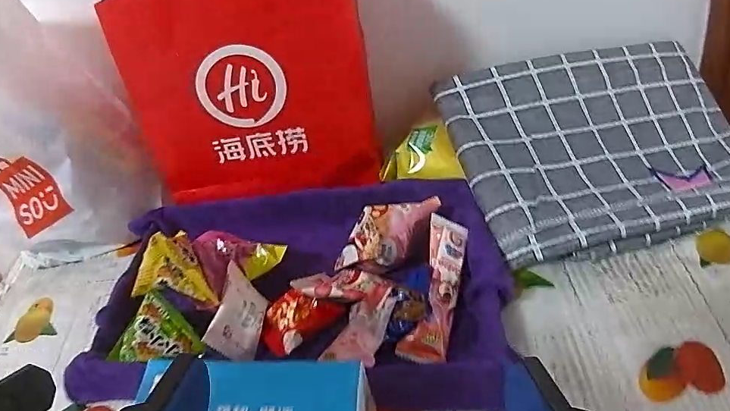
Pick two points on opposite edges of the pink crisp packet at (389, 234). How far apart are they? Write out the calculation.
Physical span ≈ 5.1 cm
Edge pixels: (359, 218), (412, 247)
Span in pixels = √((412 − 359)² + (247 − 218)²) = 60 px
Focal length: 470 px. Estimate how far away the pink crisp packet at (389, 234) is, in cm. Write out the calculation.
Distance = focal length × physical span ÷ span in pixels = 470 × 5.1 ÷ 60 = 40.0 cm
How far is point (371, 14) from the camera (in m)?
0.46
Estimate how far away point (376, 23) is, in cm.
46.5
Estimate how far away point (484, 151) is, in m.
0.43
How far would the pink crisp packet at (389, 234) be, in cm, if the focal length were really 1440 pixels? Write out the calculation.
Distance = focal length × physical span ÷ span in pixels = 1440 × 5.1 ÷ 60 = 122.4 cm
